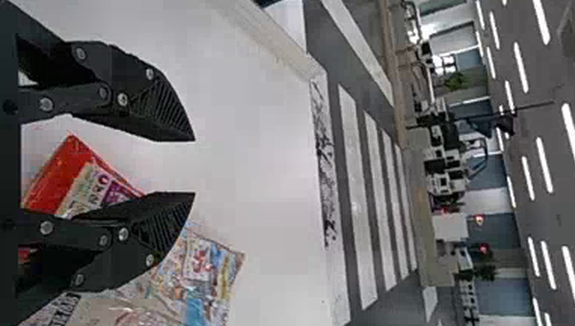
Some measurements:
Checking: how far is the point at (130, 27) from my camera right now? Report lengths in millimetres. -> approximately 339 mm
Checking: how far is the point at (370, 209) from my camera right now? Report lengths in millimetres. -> approximately 3743 mm
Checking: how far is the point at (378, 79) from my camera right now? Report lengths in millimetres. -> approximately 5464 mm
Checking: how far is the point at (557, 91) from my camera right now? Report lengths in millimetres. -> approximately 5400 mm
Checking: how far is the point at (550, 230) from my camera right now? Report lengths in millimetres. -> approximately 7576 mm
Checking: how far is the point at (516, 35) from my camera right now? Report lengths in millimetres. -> approximately 7388 mm
